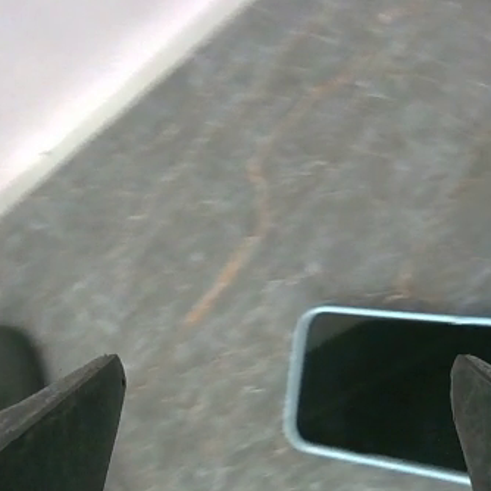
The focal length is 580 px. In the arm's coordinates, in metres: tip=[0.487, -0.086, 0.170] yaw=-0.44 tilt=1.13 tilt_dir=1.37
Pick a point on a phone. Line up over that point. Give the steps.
Phone: at (366, 402)
Going straight down, the gripper lands at: (422, 389)
Gap right in the image ≈ -0.028 m
Gap up in the image ≈ -0.006 m
Image right, in the arm's axes = (cos(yaw), sin(yaw)) = (cos(-0.44), sin(-0.44)) = (0.905, -0.426)
Image up, in the arm's axes = (-sin(yaw), cos(yaw)) = (0.426, 0.905)
Move = gap right × image right + gap up × image up = -0.028 × (0.905, -0.426) + (-0.006) × (0.426, 0.905) = (-0.028, 0.006) m
Goal = tip + move = (0.487, -0.086) + (-0.028, 0.006) = (0.459, -0.080) m
Distance to move = √((-0.028)² + 0.006²) = 0.029 m
Lined up before the move (within 0.02 m)? 0.029 ≥ 0.02, so no
